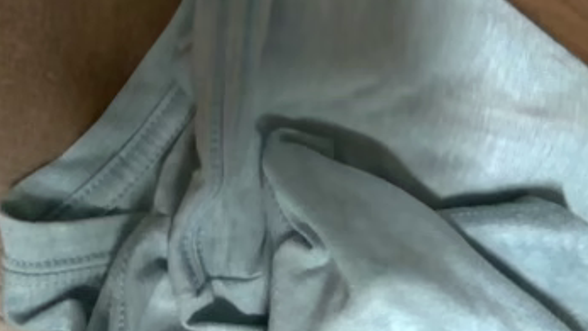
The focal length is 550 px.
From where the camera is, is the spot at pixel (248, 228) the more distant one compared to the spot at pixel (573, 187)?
No
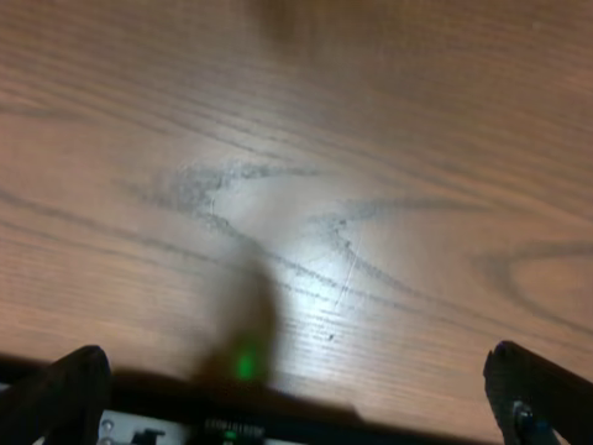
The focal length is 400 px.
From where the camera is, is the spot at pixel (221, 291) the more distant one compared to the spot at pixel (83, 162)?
Yes
